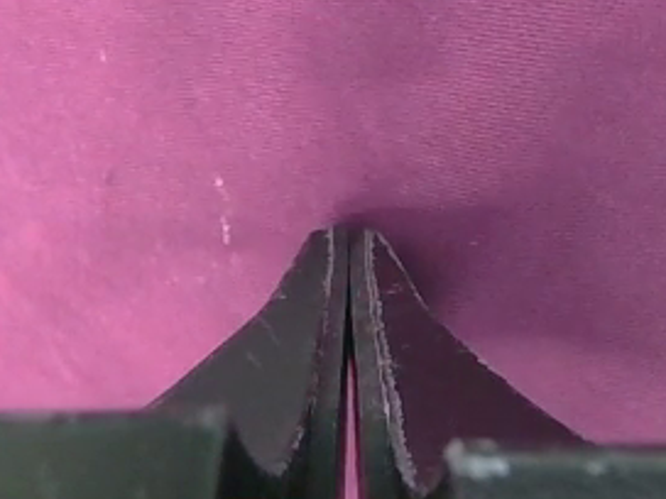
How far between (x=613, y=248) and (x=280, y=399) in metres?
0.070

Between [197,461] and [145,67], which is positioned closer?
[197,461]

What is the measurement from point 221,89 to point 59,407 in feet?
0.282

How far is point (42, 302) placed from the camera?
0.575 feet

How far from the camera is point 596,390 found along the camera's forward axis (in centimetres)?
15.0

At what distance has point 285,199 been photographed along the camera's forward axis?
0.149 m

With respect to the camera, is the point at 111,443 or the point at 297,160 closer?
the point at 111,443

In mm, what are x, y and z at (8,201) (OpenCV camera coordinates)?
(-55, -8, 165)

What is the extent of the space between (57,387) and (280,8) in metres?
0.091

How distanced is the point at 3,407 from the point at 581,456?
17.6cm

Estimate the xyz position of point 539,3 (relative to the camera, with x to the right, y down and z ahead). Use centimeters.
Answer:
(2.7, -3.2, 12.2)

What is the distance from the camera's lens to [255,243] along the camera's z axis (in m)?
0.155

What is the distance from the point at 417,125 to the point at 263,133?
2.4 centimetres

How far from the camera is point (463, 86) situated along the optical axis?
0.430 feet

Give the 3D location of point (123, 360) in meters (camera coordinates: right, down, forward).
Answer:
(-0.037, 0.020, 0.177)

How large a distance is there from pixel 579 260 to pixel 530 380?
23 millimetres

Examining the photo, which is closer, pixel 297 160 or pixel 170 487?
pixel 170 487

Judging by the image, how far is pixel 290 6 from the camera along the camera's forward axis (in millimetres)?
131

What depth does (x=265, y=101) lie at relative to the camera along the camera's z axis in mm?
141

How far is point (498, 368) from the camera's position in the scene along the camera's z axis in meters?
0.153

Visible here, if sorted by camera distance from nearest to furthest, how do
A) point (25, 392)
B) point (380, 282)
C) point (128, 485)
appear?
point (128, 485)
point (380, 282)
point (25, 392)

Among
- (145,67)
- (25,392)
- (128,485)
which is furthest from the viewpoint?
(25,392)

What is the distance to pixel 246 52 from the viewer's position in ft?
0.451
